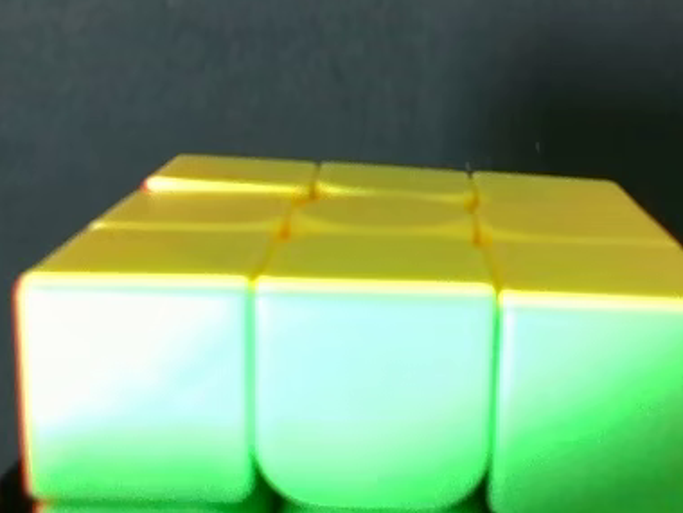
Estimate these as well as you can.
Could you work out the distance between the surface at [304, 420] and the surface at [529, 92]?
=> Around 17.0 cm, point to point.
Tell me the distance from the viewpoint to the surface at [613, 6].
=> The depth is 23.6 cm.
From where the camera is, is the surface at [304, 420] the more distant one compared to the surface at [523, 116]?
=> no
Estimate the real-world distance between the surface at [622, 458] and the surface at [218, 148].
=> About 17.6 cm, straight-line.
